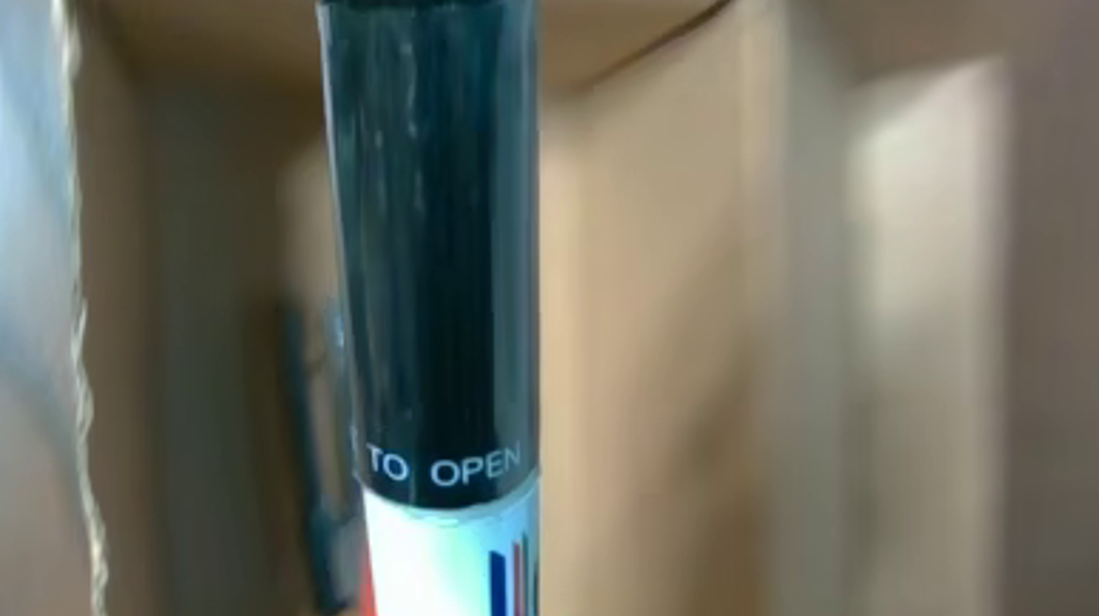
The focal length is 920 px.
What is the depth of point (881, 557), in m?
0.329
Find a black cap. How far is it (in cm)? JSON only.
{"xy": [430, 15], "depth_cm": 6.1}
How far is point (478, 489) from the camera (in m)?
0.074
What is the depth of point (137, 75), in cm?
24.6
